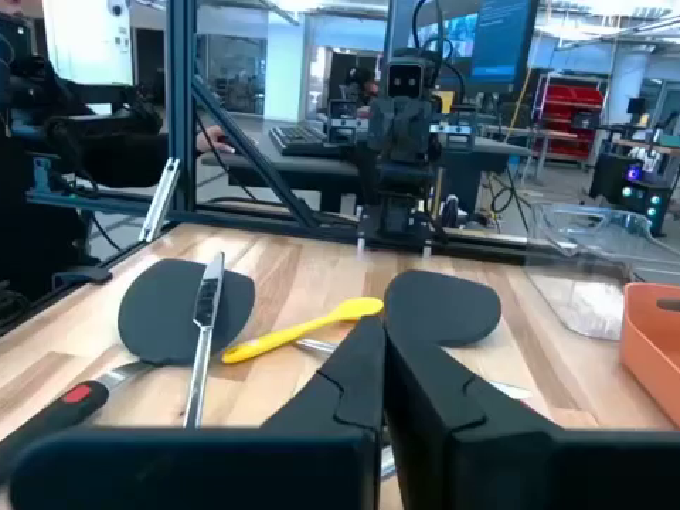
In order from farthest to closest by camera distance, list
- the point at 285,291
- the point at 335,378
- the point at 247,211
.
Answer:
the point at 247,211 → the point at 285,291 → the point at 335,378

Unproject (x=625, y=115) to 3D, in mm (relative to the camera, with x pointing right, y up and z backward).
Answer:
(2948, 1441, -4760)

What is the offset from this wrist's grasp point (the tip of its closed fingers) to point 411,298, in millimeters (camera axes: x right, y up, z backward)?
(72, -30, -422)

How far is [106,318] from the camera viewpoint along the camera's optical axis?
46.7 cm

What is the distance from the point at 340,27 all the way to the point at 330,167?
3.920m

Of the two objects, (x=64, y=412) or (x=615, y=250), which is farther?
(x=615, y=250)

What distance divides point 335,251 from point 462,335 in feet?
0.952

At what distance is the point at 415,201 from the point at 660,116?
517.2 cm

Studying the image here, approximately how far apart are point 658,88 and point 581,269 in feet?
17.425

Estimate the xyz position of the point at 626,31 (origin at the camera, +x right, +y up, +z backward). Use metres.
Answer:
(2.833, 2.203, -4.552)

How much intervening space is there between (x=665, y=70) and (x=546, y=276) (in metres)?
5.321

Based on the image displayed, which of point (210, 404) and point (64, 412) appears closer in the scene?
point (64, 412)

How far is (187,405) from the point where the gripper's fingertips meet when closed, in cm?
27.9

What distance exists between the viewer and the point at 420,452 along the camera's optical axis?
7.3 centimetres

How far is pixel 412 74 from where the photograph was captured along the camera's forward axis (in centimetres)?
57.6

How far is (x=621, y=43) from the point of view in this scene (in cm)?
461.6

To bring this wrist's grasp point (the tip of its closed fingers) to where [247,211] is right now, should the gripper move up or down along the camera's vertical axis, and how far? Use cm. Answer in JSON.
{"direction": "up", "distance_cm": 9.6}

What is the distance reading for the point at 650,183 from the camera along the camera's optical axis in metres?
4.449

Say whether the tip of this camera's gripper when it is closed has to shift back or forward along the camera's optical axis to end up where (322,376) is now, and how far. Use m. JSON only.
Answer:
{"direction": "back", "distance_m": 0.036}

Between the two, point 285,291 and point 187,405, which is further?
point 285,291

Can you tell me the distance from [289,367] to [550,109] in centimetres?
520.9

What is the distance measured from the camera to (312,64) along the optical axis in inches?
179.03

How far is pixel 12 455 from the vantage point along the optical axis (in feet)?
0.904

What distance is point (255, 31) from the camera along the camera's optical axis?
448.3 cm

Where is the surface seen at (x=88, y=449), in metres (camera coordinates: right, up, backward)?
(-0.019, -0.015, -0.035)

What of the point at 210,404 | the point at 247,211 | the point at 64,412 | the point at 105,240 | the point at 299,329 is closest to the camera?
the point at 64,412

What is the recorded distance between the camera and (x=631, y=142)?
454.5 centimetres
